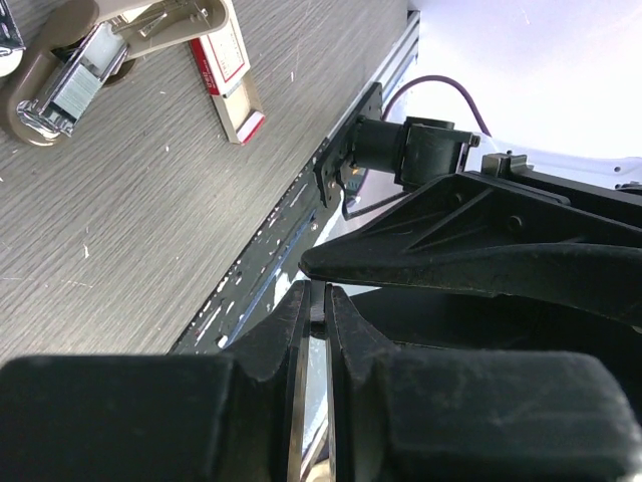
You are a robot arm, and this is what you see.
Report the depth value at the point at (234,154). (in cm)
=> 30.9 cm, roughly.
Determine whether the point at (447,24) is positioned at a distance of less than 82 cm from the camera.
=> Yep
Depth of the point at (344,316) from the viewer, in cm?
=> I'd say 10.3 cm.
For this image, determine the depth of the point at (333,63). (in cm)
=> The camera is 42.5 cm from the point at (333,63).
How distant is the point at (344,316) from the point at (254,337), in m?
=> Approximately 0.026 m.
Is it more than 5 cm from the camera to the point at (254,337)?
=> Yep
